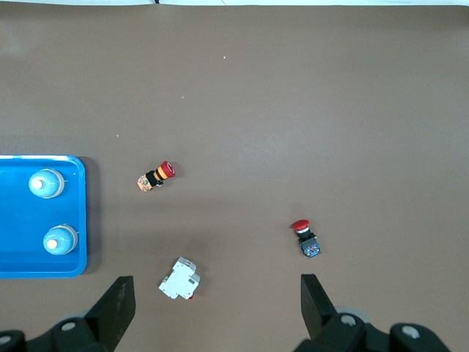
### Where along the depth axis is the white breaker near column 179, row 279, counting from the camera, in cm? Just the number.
60.8

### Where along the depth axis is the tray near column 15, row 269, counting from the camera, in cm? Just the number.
61.9

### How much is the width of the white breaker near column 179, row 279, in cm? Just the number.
6.5

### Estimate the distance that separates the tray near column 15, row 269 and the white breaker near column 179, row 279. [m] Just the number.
0.367

